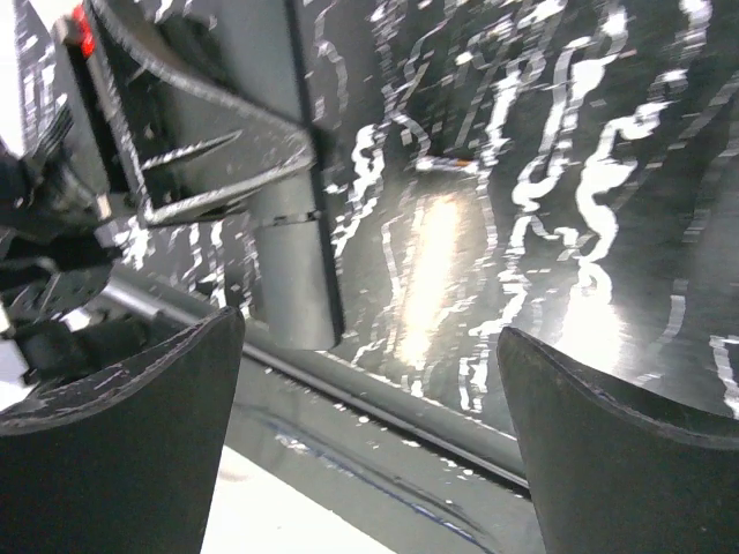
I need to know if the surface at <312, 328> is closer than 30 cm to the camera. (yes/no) Yes.
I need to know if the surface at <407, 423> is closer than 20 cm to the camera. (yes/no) No.
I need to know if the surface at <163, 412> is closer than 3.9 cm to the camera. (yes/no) No.
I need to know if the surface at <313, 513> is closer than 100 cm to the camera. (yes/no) Yes.
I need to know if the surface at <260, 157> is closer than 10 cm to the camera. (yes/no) No.
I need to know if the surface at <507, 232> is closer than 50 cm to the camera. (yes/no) Yes.
